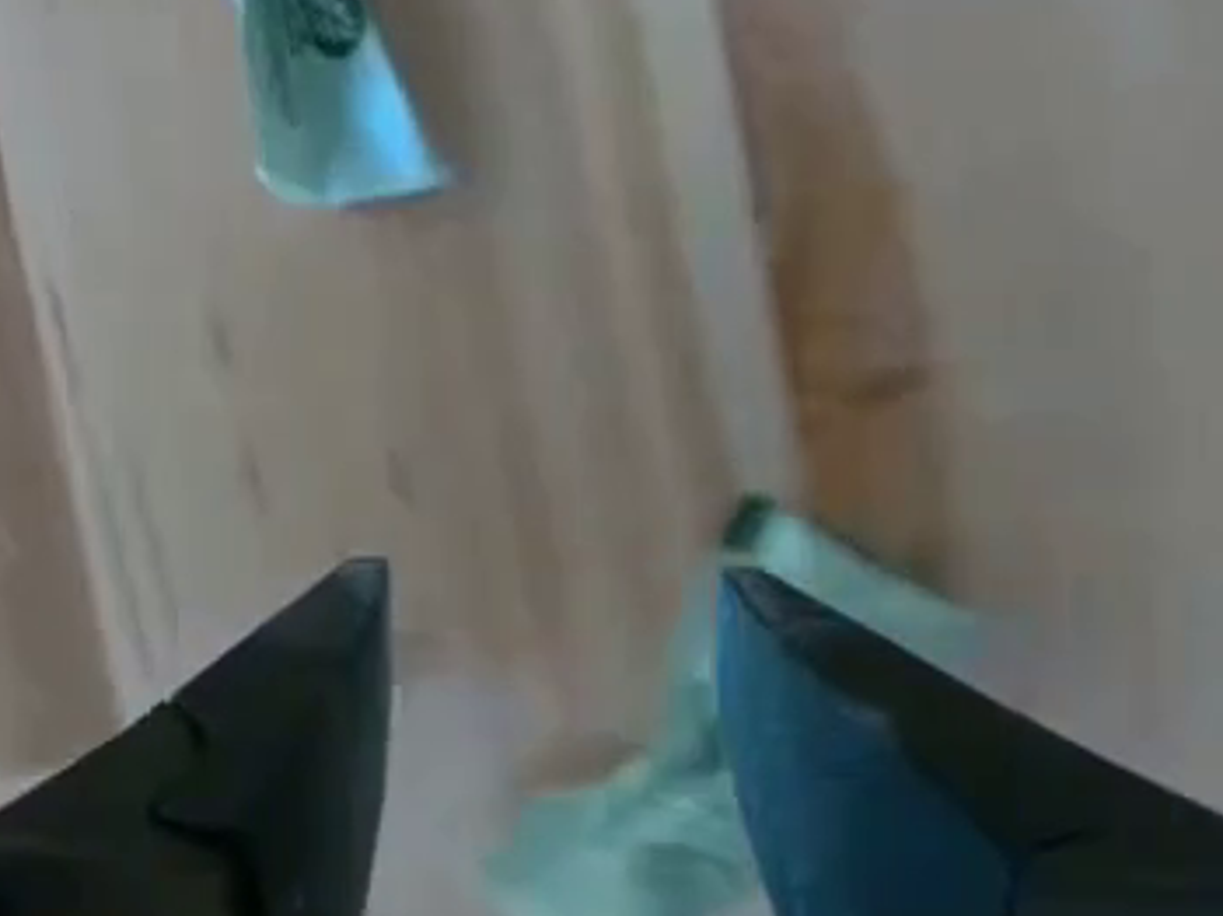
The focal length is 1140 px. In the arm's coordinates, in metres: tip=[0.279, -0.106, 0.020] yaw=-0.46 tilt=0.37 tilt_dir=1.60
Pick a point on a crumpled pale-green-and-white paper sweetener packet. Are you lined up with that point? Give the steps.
Crumpled pale-green-and-white paper sweetener packet: at (686, 788)
Where the gripper would land: (589, 587)
Offset right in the image ~ 0.012 m
Offset up in the image ~ -0.023 m
Image right, in the arm's axes = (cos(yaw), sin(yaw)) = (cos(-0.46), sin(-0.46)) = (0.896, -0.444)
Image up, in the arm's axes = (-sin(yaw), cos(yaw)) = (0.444, 0.896)
Move = offset right * image right + offset up * image up = 0.012 * (0.896, -0.444) + (-0.023) * (0.444, 0.896) = (0.001, -0.026) m
Target = tip + move = (0.279, -0.106) + (0.001, -0.026) = (0.280, -0.132) m
Length of the move = sqrt(0.001**2 + (-0.026)**2) = 0.026 m
Lined up (within 0.02 m)? 0.026 >= 0.02, so no
